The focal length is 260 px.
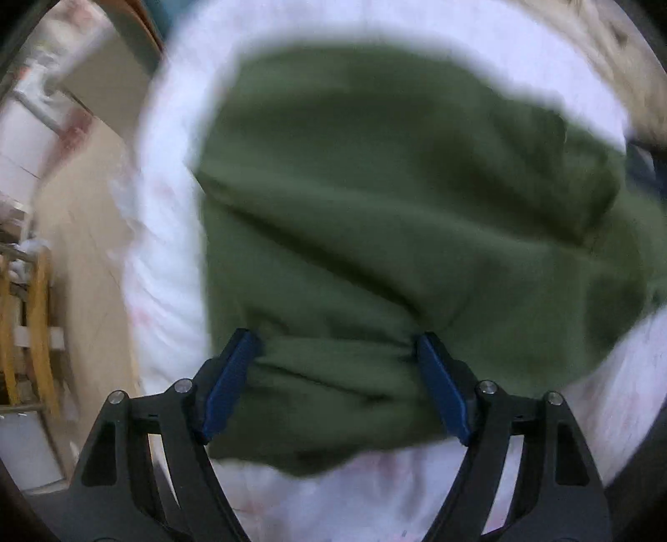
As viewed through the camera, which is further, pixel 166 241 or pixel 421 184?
pixel 166 241

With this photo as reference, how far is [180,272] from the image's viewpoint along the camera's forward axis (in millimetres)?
138

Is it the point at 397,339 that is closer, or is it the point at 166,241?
the point at 397,339

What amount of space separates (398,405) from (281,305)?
0.233 ft

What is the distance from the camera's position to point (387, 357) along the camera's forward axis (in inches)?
4.19

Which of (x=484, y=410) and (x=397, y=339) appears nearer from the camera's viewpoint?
(x=484, y=410)

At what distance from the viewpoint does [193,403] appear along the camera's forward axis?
6.4 cm

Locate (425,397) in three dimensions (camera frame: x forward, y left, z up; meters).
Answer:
(0.104, -0.043, -0.060)

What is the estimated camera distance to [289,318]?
0.369ft

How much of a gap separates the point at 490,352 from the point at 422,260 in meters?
0.06

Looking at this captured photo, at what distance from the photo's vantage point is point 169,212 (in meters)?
0.14

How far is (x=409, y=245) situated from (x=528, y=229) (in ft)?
0.23

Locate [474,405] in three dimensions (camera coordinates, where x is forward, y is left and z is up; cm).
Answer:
(6.5, -4.5, -4.4)

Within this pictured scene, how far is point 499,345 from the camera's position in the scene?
104mm

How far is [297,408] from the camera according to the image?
0.341 feet

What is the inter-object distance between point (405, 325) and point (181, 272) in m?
0.13

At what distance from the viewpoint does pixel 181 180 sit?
5.61 inches
